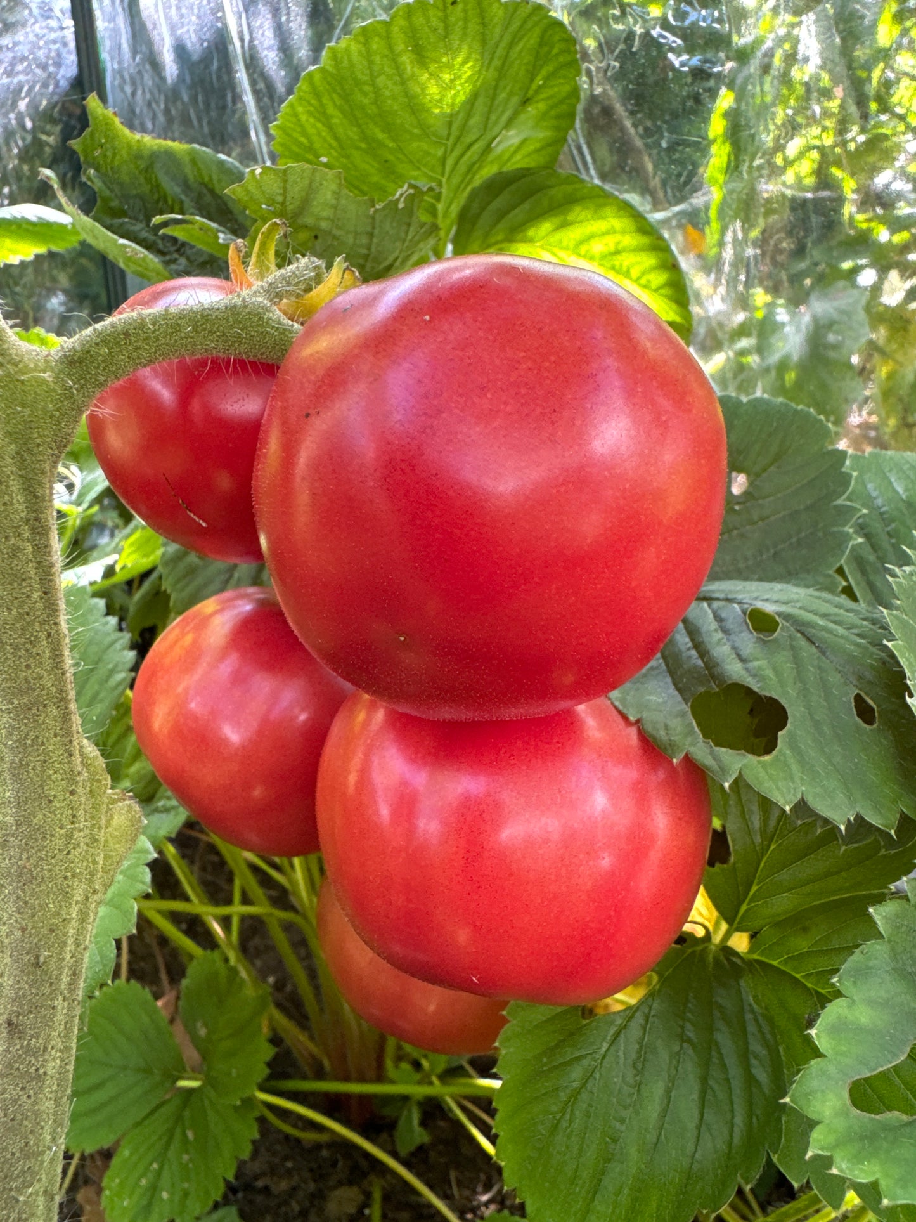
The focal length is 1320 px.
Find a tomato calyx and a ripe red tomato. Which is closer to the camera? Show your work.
Tomato calyx: pixel (269, 269), depth ≈ 26.2 cm
Ripe red tomato: pixel (489, 485), depth ≈ 19.5 cm
Comparison: 19.5 < 26.2
Closer: ripe red tomato
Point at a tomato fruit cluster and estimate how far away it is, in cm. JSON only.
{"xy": [461, 640], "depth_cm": 20.3}
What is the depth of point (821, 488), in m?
0.315
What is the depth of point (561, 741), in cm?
25.0
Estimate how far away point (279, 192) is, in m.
0.284
